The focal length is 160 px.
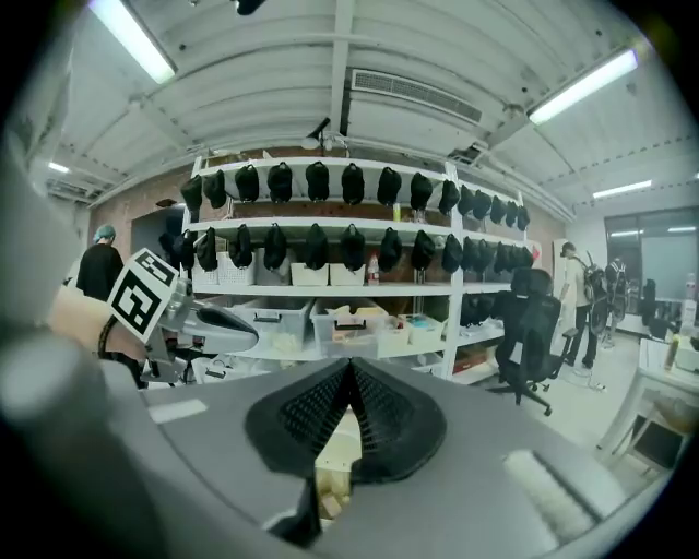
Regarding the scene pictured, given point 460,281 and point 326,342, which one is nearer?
point 326,342

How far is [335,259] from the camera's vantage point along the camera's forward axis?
1.56m

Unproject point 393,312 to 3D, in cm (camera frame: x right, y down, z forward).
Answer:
(42.7, 39.0, 168.6)

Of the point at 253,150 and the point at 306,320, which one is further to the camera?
the point at 253,150

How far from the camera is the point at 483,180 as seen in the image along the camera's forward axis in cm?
178.2

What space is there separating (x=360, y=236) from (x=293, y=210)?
0.99 meters

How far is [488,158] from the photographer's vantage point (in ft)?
4.51

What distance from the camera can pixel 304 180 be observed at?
114.0 cm

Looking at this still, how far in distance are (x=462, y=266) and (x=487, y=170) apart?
5.426 ft

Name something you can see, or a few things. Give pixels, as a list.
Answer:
- bin [329,480]

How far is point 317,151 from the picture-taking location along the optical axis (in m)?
1.55

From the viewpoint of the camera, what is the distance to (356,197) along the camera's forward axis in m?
0.94

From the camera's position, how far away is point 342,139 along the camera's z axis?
142.9cm

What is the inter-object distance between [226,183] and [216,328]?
143.0cm

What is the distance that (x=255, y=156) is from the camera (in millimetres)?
1444

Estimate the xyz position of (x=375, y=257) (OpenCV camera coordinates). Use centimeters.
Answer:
(15.3, -13.5, 114.3)

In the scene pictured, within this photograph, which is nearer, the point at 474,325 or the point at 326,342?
the point at 326,342

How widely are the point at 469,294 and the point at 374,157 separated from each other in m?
1.70
